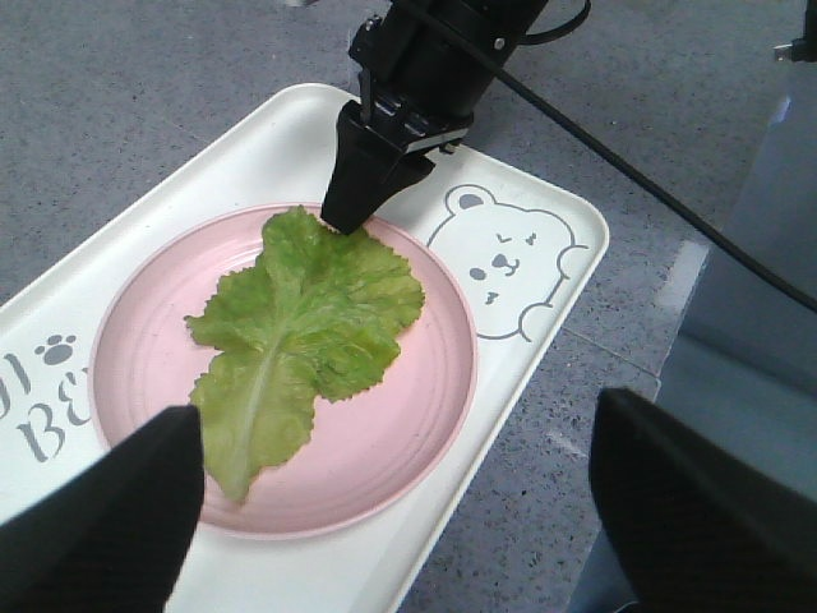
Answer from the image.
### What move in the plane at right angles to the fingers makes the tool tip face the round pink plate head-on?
left by 0.5 cm, down by 12.6 cm

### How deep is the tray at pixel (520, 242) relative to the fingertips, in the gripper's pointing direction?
29.1 cm

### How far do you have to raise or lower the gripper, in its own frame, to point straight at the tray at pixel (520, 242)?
down by 5.7 cm

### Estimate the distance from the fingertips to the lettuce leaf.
22.2 cm

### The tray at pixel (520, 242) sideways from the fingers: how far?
right by 8.7 cm

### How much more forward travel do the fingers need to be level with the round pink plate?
17.3 cm

